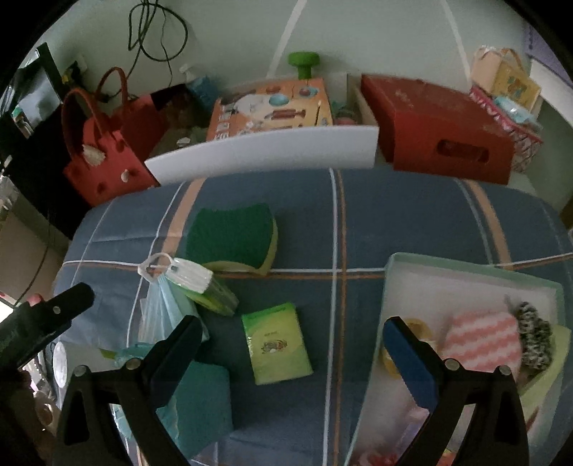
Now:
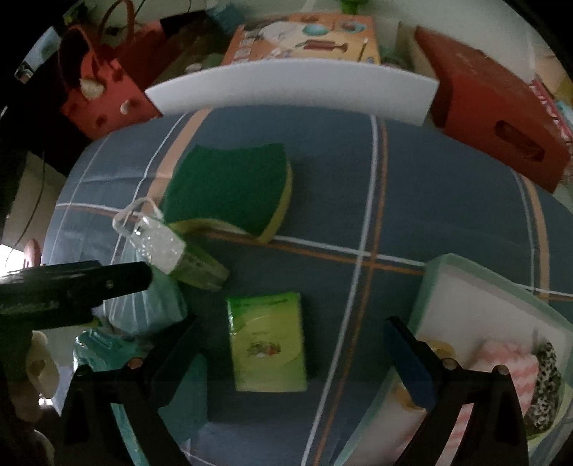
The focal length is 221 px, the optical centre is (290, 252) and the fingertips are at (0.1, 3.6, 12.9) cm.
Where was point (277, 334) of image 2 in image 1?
[282, 332]
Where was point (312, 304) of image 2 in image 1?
[305, 312]
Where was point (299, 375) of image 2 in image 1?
[305, 363]
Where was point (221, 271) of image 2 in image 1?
[234, 298]
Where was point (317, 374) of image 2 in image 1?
[318, 365]
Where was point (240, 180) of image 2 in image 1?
[240, 231]
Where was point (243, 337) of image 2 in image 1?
[257, 339]
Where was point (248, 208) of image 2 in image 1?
[247, 251]
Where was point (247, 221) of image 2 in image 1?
[249, 260]
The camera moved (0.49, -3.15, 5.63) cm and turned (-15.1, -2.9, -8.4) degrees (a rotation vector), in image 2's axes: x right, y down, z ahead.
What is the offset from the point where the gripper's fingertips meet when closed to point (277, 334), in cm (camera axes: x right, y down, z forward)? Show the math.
Same point in image 1: (282, 332)
Lens distortion: small
Without the rotation = (282, 332) rotated by (15.1, 2.9, 8.4) degrees = (287, 270)
Disparity in y = 270 − 334 = -64 px
Pixels from centre = 270 − 252 = 18 px
Depth = (focal length × move down − pixels from centre × move ahead) / disparity = (221 × (-3.15) − 18 × 5.63) / (-64) = (-696.15 − 101.34) / (-64) = -797.49 / (-64) = 12.5 cm
Right of the camera ≈ -0.7 cm
Down from the camera ≈ 4.9 cm
Offset = (right, down, depth) − fingertips = (-0.7, 4.9, 12.5) − (0.1, 3.6, 12.9) = (-0.8, 1.3, -0.4) cm
Would the fingertips close on that exact spot? maybe
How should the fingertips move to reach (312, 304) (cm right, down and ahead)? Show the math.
Same point in image 1: (305, 312)
Lens distortion: small
Without the rotation = (305, 312) rotated by (15.1, 2.9, 8.4) degrees = (311, 255)
Disparity in y = 255 − 304 = -49 px
Pixels from centre = 255 − 252 = 3 px
Depth = (focal length × move down − pixels from centre × move ahead) / disparity = (221 × (-3.15) − 3 × 5.63) / (-49) = (-696.15 − 16.89) / (-49) = -713.04 / (-49) = 14.6 cm
Right of the camera = (x − centre x) × depth / focal length = (312 − 290) × 14.6 / 221 = 1.5 cm
Down from the camera = (y − centre y) × depth / focal length = (304 − 252) × 14.6 / 221 = 3.4 cm
Offset = (right, down, depth) − fingertips = (1.5, 3.4, 14.6) − (0.1, 3.6, 12.9) = (1.4, -0.2, 1.7) cm
Would the fingertips close on that exact spot? no
